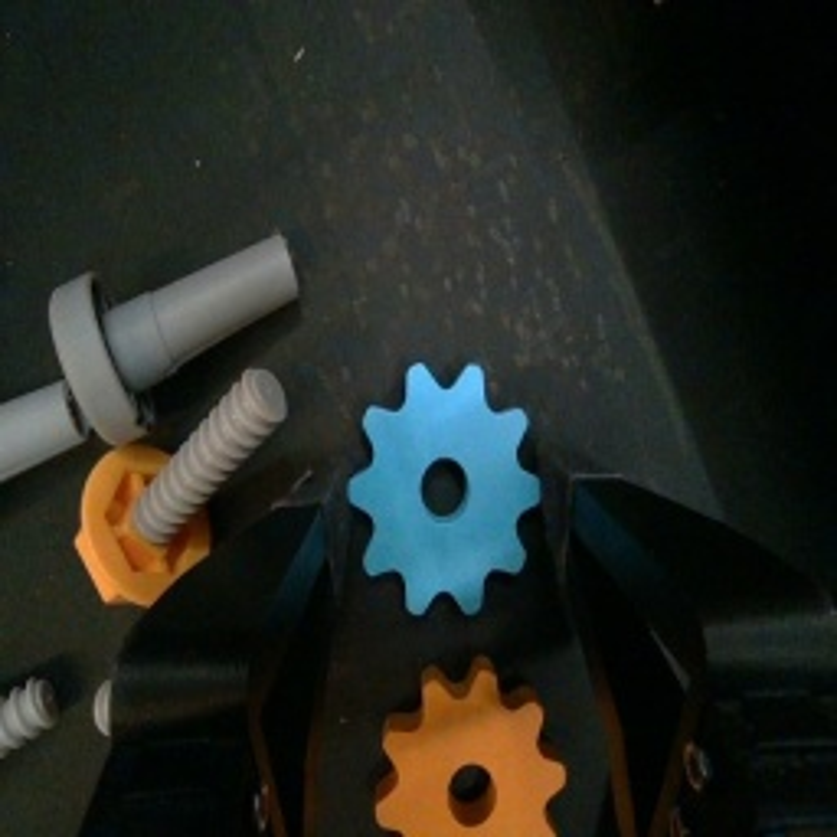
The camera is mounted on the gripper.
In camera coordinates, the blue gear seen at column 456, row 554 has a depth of 13.7 cm.
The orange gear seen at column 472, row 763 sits 14.0 cm from the camera.
